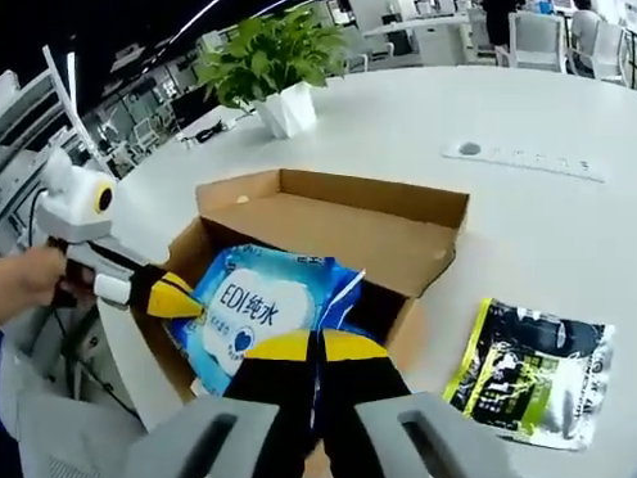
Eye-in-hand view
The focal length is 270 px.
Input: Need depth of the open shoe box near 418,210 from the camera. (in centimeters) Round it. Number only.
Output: 30
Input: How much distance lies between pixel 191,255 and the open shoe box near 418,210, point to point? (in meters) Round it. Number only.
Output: 0.29
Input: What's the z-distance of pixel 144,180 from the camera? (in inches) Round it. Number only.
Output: 38
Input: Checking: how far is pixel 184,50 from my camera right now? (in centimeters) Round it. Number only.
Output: 461
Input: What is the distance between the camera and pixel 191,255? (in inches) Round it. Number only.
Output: 13
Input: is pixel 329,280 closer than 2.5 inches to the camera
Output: no
